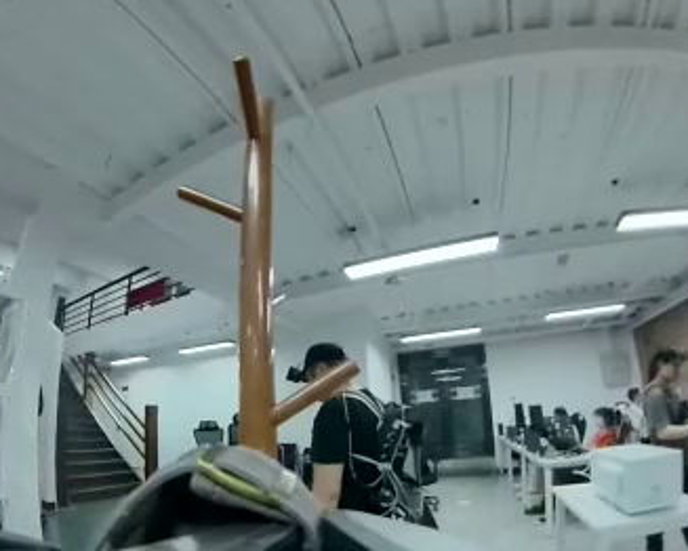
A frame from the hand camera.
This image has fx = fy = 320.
Find the depth of point x=459, y=396.
Answer:
4.75 meters
What's the camera's distance to point x=224, y=438?
Answer:
3.95 meters
How far into the scene is point x=499, y=339, counting from the camera?
Answer:
4.83 meters
quick q: point x=333, y=228 farther from cam than point x=531, y=337? (Y/N)
Answer:
N
